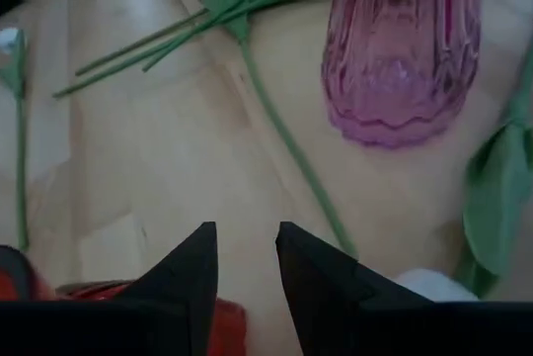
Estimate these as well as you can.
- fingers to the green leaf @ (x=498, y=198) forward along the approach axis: 20 mm
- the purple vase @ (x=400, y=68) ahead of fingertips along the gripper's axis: 46 mm
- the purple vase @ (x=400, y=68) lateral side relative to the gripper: right
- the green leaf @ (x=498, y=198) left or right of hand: right
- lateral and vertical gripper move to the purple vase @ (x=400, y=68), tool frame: right by 65 mm, up by 52 mm
